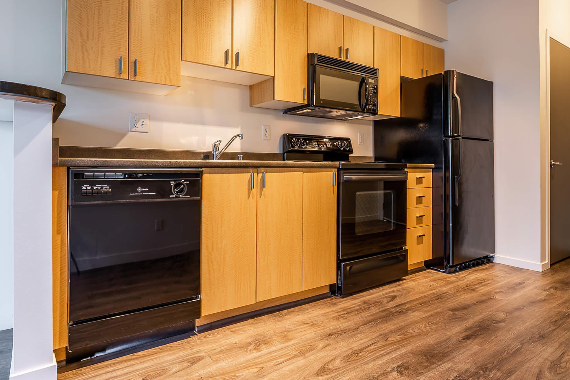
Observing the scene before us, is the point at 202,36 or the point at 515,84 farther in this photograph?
the point at 515,84

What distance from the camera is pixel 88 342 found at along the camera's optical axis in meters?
1.49

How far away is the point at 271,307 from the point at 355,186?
1031 millimetres

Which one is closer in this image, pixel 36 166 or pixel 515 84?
pixel 36 166

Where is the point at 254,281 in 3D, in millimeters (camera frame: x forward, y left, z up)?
(2047, 184, -546)

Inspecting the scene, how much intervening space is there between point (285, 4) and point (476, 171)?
230 cm

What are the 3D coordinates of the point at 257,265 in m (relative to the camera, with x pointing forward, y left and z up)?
(2.06, 0.17, -0.45)

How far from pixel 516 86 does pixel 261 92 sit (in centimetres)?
252

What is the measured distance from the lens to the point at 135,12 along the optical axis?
1881 millimetres

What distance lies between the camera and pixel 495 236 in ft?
11.8

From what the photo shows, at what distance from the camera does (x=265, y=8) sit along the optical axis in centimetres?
241

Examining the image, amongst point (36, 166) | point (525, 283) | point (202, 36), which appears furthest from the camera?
point (525, 283)

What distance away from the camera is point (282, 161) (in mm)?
2291

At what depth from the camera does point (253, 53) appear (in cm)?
235

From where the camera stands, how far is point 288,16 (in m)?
2.54

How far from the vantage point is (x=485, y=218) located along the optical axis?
349cm

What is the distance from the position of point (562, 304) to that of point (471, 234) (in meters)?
0.98

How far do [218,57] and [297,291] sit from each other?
1.61 meters

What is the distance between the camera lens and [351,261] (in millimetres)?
2546

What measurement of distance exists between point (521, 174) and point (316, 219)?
228 cm

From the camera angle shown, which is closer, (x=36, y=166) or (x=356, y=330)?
(x=36, y=166)

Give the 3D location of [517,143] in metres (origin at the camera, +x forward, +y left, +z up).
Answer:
(3.45, -2.18, 0.44)

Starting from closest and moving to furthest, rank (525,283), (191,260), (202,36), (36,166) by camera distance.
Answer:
1. (36,166)
2. (191,260)
3. (202,36)
4. (525,283)
